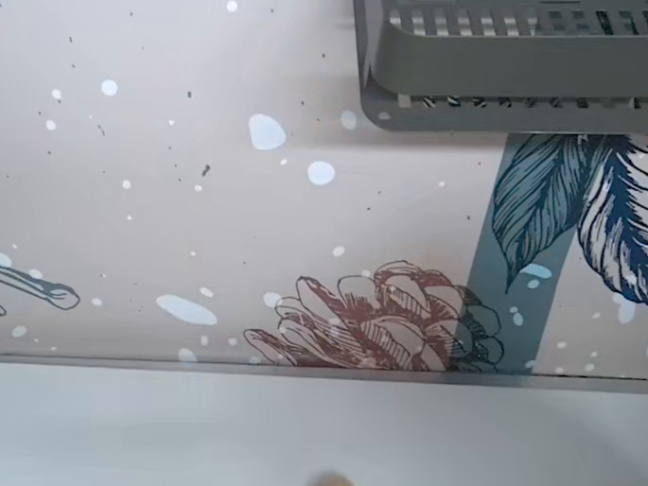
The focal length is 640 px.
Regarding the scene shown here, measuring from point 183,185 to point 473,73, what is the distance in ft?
0.975

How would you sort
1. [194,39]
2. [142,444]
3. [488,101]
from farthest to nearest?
1. [142,444]
2. [194,39]
3. [488,101]

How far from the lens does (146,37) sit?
1.615 ft

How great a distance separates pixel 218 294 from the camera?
25.27 inches

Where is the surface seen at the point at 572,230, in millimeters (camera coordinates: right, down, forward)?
(217, -7, 637)

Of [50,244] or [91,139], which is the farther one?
[50,244]

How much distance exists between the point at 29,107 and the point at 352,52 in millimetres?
266

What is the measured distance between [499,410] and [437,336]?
91 millimetres

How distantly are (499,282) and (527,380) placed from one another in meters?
0.108

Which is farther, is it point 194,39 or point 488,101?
point 194,39

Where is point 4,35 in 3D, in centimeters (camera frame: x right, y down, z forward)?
(-25.1, -15.2, 47.7)

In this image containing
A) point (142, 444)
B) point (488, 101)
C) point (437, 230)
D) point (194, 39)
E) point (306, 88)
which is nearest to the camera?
point (488, 101)

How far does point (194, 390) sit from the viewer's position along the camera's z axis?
2.063ft

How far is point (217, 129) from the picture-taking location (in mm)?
543

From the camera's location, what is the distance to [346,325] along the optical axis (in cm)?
67.8

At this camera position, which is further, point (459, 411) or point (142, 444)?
point (459, 411)

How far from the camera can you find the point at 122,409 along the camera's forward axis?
59.8 cm

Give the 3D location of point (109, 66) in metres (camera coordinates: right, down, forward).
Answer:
(-0.174, -0.131, 0.501)

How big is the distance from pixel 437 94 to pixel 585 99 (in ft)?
0.259

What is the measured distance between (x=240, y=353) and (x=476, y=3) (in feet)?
1.304

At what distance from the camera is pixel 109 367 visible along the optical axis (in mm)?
641

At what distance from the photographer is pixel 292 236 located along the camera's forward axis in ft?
2.008

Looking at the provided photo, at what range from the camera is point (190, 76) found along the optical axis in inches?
20.28
